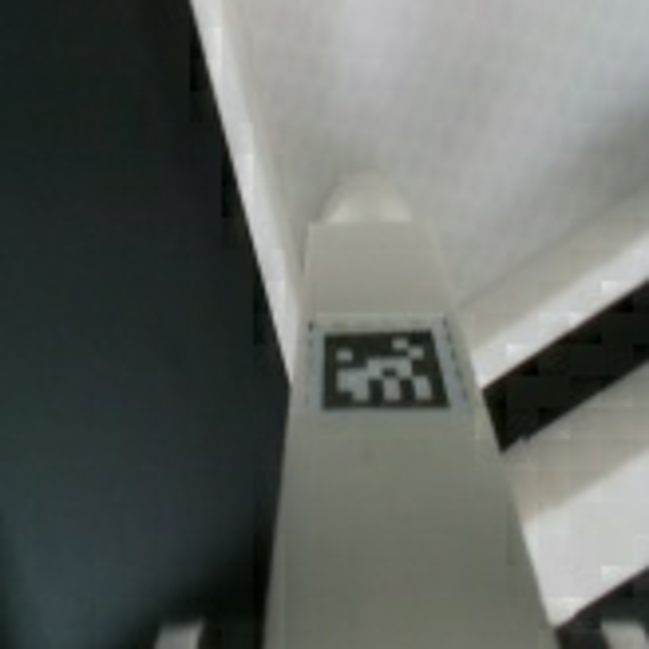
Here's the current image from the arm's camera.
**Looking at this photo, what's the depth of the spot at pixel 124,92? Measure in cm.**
19.1 centimeters

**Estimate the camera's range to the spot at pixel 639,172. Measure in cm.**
18.9 centimeters

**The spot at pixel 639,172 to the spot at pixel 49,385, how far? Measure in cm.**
19.0 centimeters

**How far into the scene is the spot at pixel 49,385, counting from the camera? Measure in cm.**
20.8 centimeters

